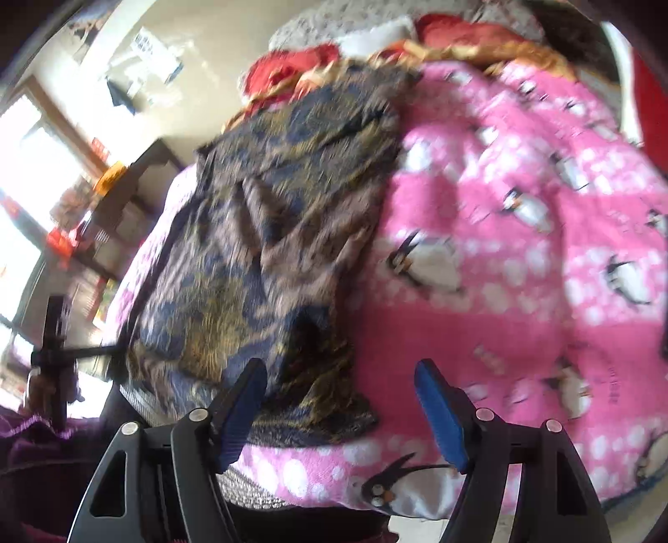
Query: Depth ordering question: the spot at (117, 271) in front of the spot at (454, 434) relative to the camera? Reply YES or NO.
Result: NO.
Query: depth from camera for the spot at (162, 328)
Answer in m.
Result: 0.282m or so.
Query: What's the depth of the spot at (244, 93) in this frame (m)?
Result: Depth: 0.832m.
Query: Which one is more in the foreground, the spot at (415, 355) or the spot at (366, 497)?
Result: The spot at (366, 497) is nearer the lens.
